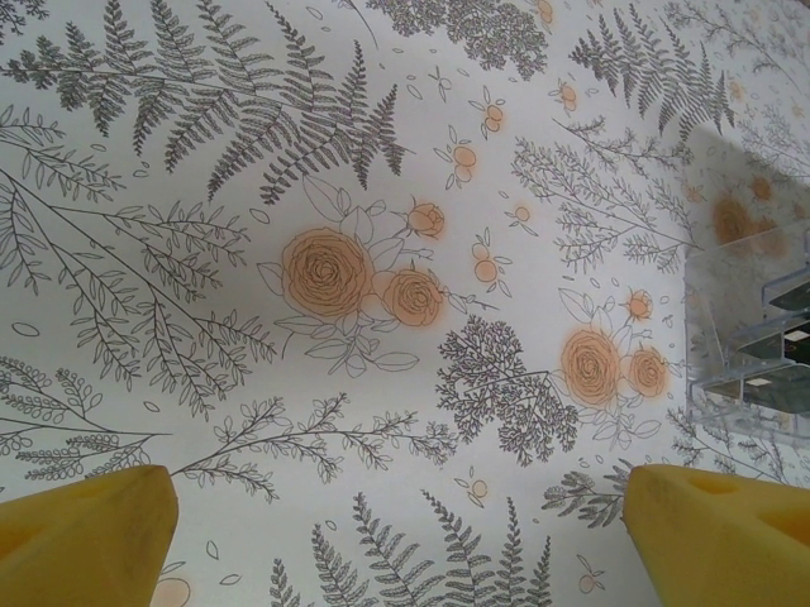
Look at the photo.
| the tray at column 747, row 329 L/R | right |
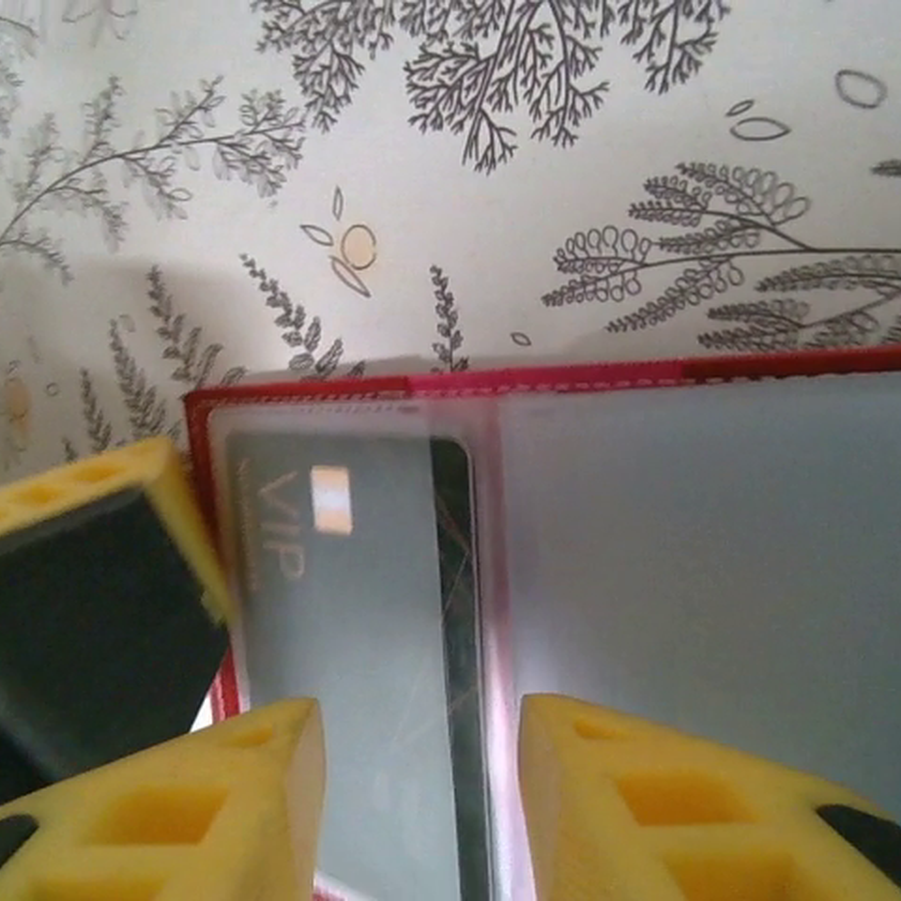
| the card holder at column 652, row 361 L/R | right |
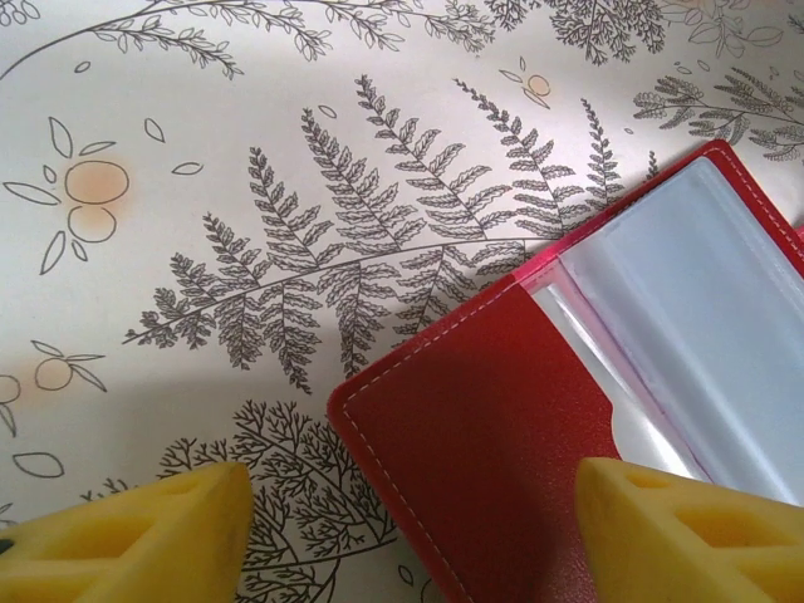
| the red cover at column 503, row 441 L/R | right |
